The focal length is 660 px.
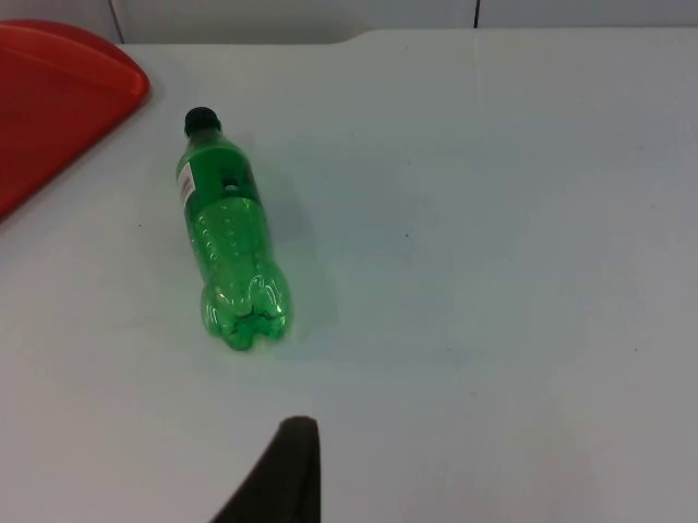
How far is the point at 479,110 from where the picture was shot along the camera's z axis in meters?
0.63

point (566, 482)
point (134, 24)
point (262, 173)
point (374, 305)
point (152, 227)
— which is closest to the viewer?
point (566, 482)

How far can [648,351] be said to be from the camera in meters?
0.45

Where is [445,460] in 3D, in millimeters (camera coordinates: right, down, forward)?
(60, 110, 408)

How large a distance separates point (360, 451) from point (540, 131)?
0.35m

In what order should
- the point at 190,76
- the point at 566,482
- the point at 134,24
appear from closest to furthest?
1. the point at 566,482
2. the point at 190,76
3. the point at 134,24

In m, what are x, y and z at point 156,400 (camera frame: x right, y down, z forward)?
(-0.127, 0.080, 0.443)

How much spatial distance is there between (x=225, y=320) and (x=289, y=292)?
73 millimetres

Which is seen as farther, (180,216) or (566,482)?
(180,216)

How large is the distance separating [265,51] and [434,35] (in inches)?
7.16

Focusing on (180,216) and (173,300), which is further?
(180,216)

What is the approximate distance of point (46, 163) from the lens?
0.59 metres

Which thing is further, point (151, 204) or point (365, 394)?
point (151, 204)

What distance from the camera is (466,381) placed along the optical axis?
0.44 meters

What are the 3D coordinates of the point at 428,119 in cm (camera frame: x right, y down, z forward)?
(7.5, -15.2, 62.6)

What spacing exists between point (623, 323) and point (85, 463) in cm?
36.8

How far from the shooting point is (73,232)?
0.55 metres

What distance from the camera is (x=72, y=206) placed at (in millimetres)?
567

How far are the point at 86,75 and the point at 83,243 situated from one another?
0.750 feet

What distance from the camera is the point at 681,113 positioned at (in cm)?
61.6

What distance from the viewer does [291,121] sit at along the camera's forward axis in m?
0.63

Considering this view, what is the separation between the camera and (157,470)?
411 millimetres

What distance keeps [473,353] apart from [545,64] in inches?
14.34
